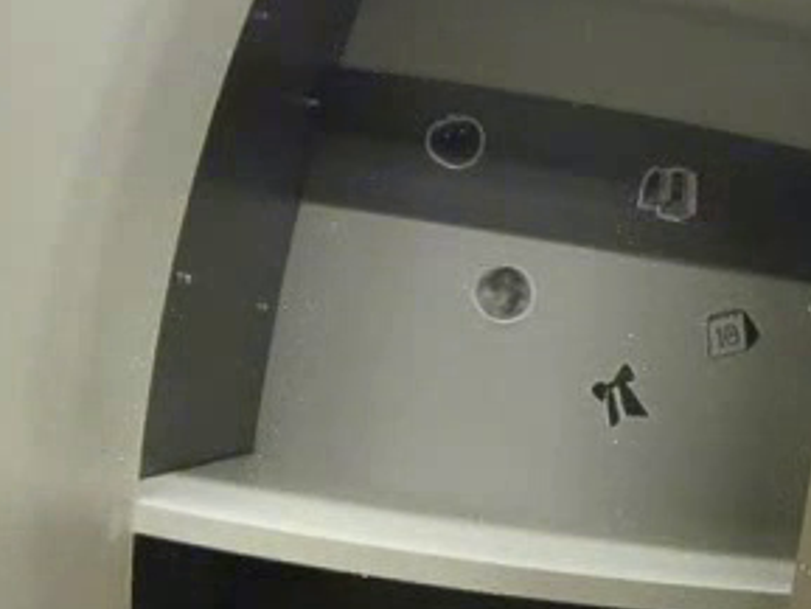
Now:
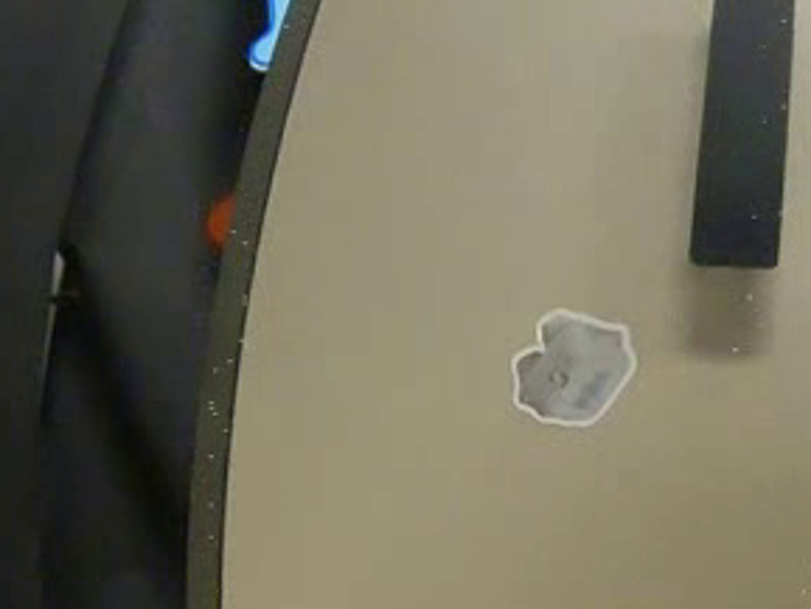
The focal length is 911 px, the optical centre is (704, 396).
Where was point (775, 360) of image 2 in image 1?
moved
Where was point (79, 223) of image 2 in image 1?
hidden
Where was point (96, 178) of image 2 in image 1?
hidden
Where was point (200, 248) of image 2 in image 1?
hidden
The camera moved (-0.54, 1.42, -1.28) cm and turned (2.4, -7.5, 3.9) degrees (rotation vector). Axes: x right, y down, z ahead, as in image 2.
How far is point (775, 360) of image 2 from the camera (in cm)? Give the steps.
In image 1: it moved, so can't triangulate
Estimated depth ≈ 32.2 cm
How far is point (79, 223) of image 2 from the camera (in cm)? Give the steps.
In image 1: hidden, so can't triangulate
Estimated depth ≈ 92.1 cm
